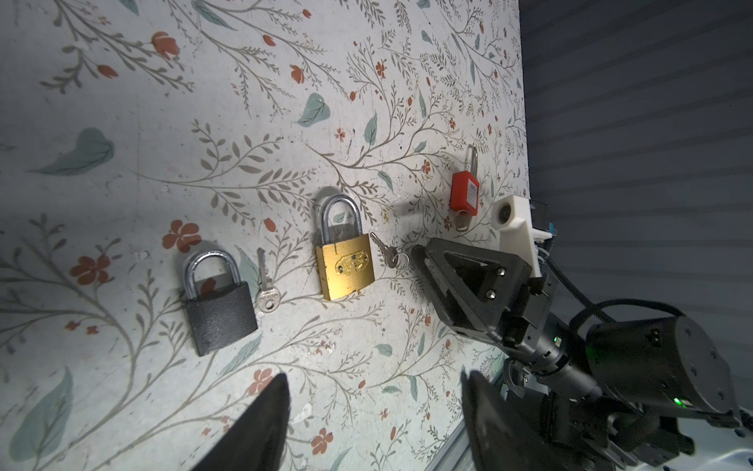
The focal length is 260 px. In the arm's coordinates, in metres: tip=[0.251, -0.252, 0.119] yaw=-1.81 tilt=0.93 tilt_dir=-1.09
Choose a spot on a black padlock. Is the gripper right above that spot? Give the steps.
Black padlock: at (219, 316)
Going straight down, the gripper lands at: (254, 332)
Gap right in the picture: about -0.024 m
Gap up in the picture: about 0.014 m
Picture right, in the arm's axes = (cos(yaw), sin(yaw)) = (cos(-1.81), sin(-1.81)) = (-0.237, -0.972)
Picture up, in the arm's axes = (-sin(yaw), cos(yaw)) = (0.972, -0.237)
Move = gap right * picture right + gap up * picture up = -0.024 * (-0.237, -0.972) + 0.014 * (0.972, -0.237) = (0.019, 0.020) m
Goal = tip + move = (0.251, -0.252) + (0.019, 0.020) = (0.270, -0.232) m
Distance to move = sqrt(0.019^2 + 0.020^2) = 0.028 m
Lined up (within 0.02 m)? 0.028 >= 0.02, so no
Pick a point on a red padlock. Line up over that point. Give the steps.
Red padlock: at (464, 195)
Going straight down, the gripper lands at: (254, 332)
Gap right in the picture: about 0.241 m
Gap up in the picture: about 0.117 m
Picture right, in the arm's axes = (cos(yaw), sin(yaw)) = (cos(-1.81), sin(-1.81)) = (-0.237, -0.972)
Picture up, in the arm's axes = (-sin(yaw), cos(yaw)) = (0.972, -0.237)
Move = gap right * picture right + gap up * picture up = 0.241 * (-0.237, -0.972) + 0.117 * (0.972, -0.237) = (0.057, -0.262) m
Goal = tip + move = (0.251, -0.252) + (0.057, -0.262) = (0.308, -0.514) m
Distance to move = sqrt(0.057^2 + (-0.262)^2) = 0.268 m
Lined up to begin with (within 0.02 m)? 0.268 >= 0.02, so no
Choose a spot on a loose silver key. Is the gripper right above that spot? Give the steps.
Loose silver key: at (266, 295)
Going straight down, the gripper lands at: (254, 332)
Gap right in the picture: about 0.006 m
Gap up in the picture: about 0.021 m
Picture right, in the arm's axes = (cos(yaw), sin(yaw)) = (cos(-1.81), sin(-1.81)) = (-0.237, -0.972)
Picture up, in the arm's axes = (-sin(yaw), cos(yaw)) = (0.972, -0.237)
Move = gap right * picture right + gap up * picture up = 0.006 * (-0.237, -0.972) + 0.021 * (0.972, -0.237) = (0.019, -0.011) m
Goal = tip + move = (0.251, -0.252) + (0.019, -0.011) = (0.270, -0.263) m
Distance to move = sqrt(0.019^2 + (-0.011)^2) = 0.022 m
Lined up (within 0.02 m)? 0.022 >= 0.02, so no
